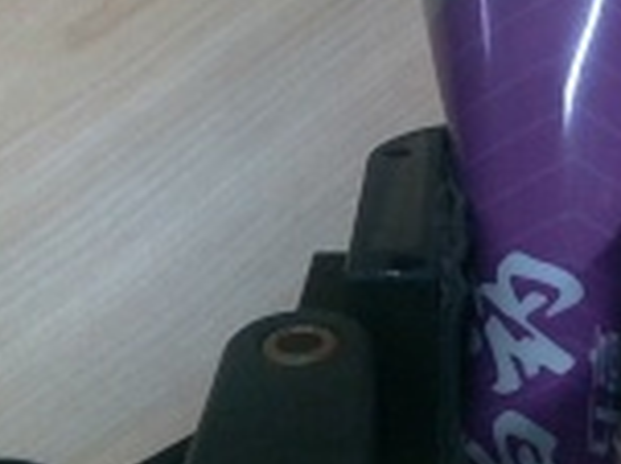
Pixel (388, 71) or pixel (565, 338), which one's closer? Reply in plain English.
Looks like pixel (565, 338).
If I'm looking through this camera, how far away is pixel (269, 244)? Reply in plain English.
197 millimetres, roughly.
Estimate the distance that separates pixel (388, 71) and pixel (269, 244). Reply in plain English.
About 46 millimetres.
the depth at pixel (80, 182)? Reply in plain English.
It's roughly 210 millimetres from the lens.
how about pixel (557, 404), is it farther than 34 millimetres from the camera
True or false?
True.
